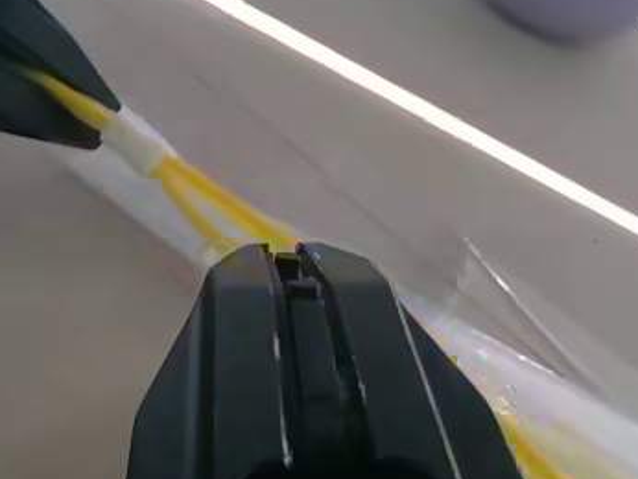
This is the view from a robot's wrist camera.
> Which is more close to camera, point (340, 408) or point (251, 245)?
point (340, 408)
> please estimate depth for point (157, 85)
30.3 cm
> What's the depth of point (314, 181) in this frame?
29.1 cm
> Compare point (52, 63) with point (469, 139): which one is closer to the camera?
point (52, 63)
> What is the true 3D distance from point (251, 245) to point (157, 85)?
23.6 cm
> Looking at this photo, what's the depth of point (56, 205)?
22.7 cm
> Straight-line distance, point (56, 205) to point (469, 139)?
21.1 cm
